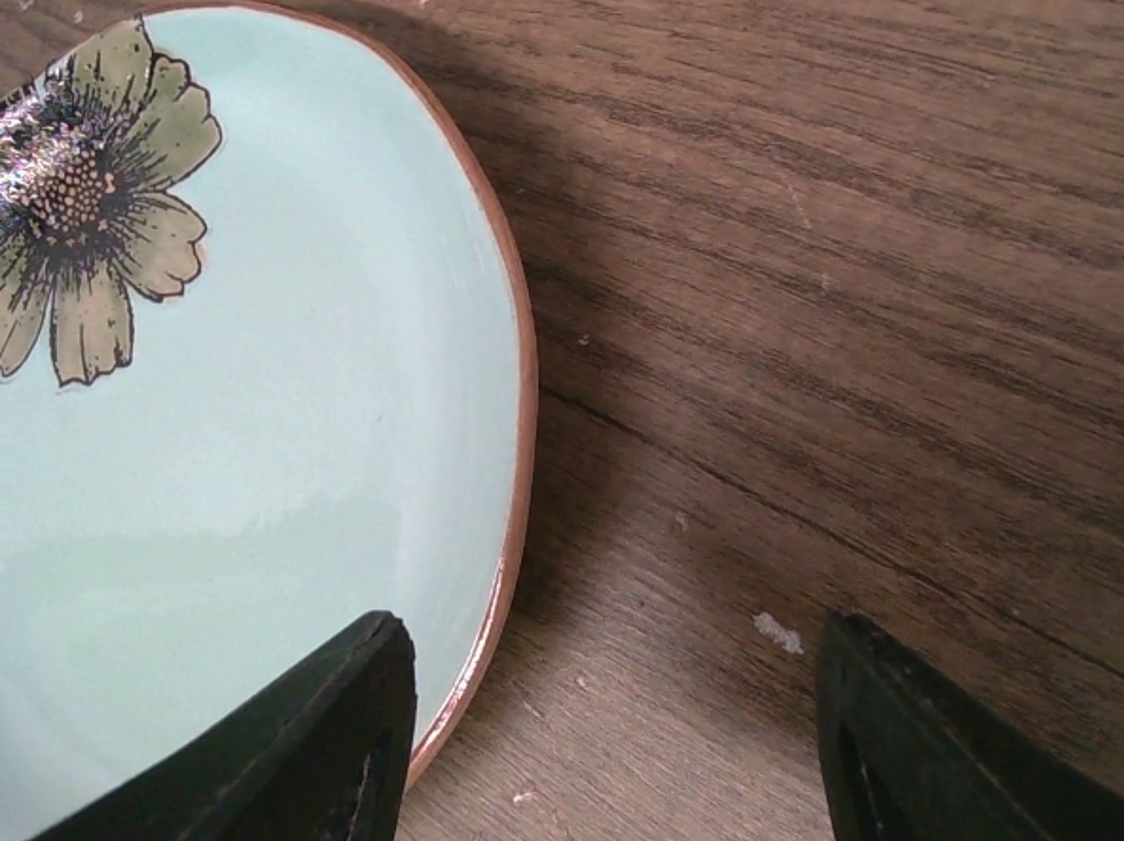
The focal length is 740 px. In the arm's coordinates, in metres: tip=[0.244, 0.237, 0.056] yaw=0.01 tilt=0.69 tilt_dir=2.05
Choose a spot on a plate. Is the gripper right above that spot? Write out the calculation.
Plate: at (268, 336)
Going straight down, the gripper lands at: (695, 616)
Gap right in the picture ~ -0.096 m
Gap up in the picture ~ 0.057 m
Picture right, in the arm's axes = (cos(yaw), sin(yaw)) = (cos(0.01), sin(0.01)) = (1.000, 0.010)
Picture up, in the arm's axes = (-sin(yaw), cos(yaw)) = (-0.010, 1.000)
Move = gap right * picture right + gap up * picture up = -0.096 * (1.000, 0.010) + 0.057 * (-0.010, 1.000) = (-0.097, 0.056) m
New position = tip + move = (0.244, 0.237) + (-0.097, 0.056) = (0.147, 0.293) m
Distance to move = sqrt((-0.097)**2 + 0.056**2) = 0.112 m
Lined up (within 0.02 m)? 0.112 >= 0.02, so no
